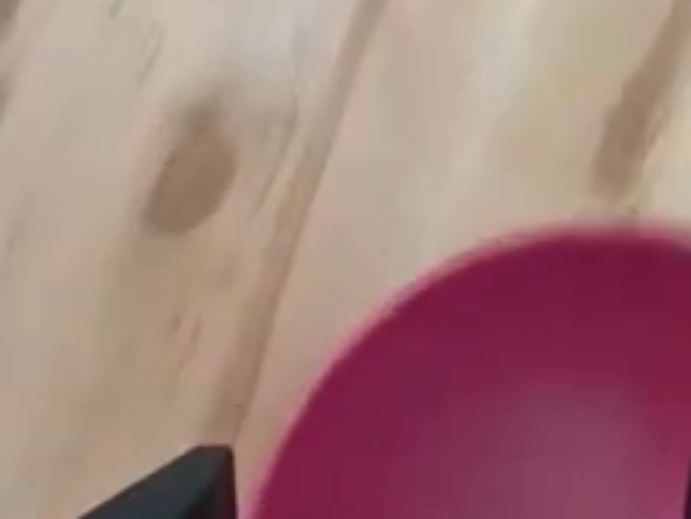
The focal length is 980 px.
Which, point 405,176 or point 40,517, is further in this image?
point 405,176

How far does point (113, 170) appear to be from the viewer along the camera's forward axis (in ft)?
0.800

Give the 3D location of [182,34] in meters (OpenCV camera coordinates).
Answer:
(-0.040, -0.055, 0.248)

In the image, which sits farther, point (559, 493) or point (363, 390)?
point (559, 493)

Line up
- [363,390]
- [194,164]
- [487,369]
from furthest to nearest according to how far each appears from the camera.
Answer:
[194,164] > [487,369] > [363,390]

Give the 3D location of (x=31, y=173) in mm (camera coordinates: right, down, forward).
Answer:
(-75, -20, 240)

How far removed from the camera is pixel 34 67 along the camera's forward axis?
0.241m

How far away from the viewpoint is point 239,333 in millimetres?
249

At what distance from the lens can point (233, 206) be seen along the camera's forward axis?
0.819ft

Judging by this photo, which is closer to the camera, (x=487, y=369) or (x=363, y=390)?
(x=363, y=390)

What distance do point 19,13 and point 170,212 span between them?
58mm

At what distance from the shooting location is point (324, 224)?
0.254m

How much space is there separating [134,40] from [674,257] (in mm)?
139

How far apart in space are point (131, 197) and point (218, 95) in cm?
3.4

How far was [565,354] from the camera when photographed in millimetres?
221

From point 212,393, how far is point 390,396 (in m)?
0.058

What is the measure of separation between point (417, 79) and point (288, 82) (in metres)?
0.034

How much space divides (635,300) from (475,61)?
0.289 feet

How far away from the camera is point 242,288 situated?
249 millimetres

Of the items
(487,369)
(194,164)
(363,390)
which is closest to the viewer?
(363,390)

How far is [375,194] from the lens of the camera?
0.257 m

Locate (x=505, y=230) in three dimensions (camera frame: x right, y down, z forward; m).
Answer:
(0.043, -0.007, 0.265)

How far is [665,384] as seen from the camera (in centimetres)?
22.5
